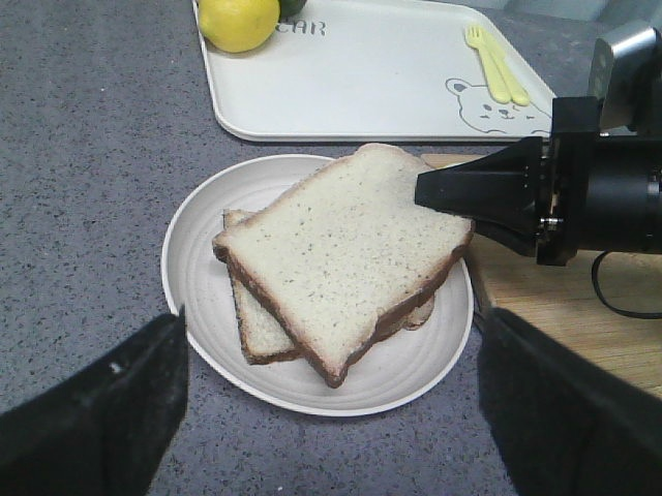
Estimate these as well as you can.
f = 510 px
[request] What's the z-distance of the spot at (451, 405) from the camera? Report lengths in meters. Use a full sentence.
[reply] From the lens, the spot at (451, 405) is about 0.307 m away.
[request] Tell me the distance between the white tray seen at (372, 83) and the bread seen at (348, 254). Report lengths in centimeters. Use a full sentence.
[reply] distance from the white tray seen at (372, 83) to the bread seen at (348, 254) is roughly 29.0 cm
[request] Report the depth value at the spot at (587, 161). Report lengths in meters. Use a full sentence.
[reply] The estimated depth of the spot at (587, 161) from the camera is 0.241 m.
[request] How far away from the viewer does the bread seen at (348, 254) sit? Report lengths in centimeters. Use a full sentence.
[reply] Looking through the camera, the bread seen at (348, 254) is about 30.0 cm away.
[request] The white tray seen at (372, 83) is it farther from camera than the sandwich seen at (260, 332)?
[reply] yes
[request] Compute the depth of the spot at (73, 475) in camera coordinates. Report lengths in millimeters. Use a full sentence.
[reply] Measured from the camera, the spot at (73, 475) is 69 mm away.
